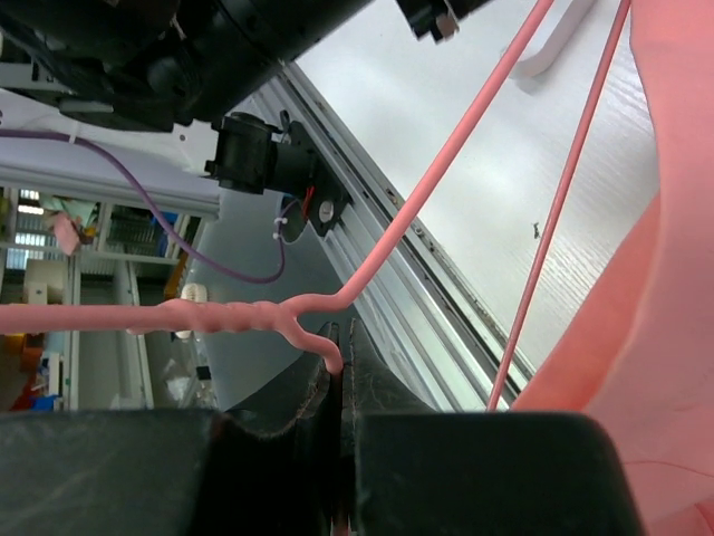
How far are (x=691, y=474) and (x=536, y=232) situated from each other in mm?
171

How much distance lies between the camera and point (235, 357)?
74.8 centimetres

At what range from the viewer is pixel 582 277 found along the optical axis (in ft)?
0.968

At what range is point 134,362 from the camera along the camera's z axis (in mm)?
2070

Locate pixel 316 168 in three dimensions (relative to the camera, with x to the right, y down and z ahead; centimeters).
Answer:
(-5.5, -13.2, 56.6)

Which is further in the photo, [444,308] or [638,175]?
[444,308]

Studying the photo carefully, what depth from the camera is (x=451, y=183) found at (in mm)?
396

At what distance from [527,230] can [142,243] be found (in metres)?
2.397

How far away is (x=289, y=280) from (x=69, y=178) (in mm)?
399

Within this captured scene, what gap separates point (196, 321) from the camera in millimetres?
101

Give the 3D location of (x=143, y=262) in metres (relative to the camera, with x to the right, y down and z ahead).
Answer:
(-1.134, -0.043, 2.304)

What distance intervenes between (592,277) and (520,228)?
6.7 centimetres

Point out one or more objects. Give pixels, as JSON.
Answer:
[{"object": "hanger", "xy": [223, 317]}]

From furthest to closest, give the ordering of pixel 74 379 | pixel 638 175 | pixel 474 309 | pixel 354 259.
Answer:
pixel 74 379 → pixel 354 259 → pixel 474 309 → pixel 638 175

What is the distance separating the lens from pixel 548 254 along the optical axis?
0.316m

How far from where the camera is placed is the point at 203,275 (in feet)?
2.980

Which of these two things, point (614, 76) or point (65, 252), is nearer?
point (614, 76)

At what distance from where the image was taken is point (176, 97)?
19.5cm
